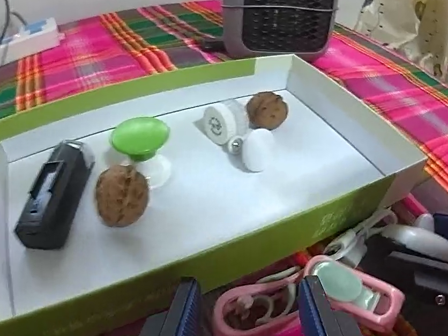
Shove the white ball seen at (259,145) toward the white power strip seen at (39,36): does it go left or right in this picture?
left
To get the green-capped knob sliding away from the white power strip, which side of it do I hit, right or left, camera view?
left
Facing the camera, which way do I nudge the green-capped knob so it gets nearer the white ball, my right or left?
left
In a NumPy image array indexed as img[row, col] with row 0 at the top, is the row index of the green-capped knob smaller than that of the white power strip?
no
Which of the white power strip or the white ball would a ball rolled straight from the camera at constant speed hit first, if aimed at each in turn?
the white ball
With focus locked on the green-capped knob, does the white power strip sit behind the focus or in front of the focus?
behind the focus
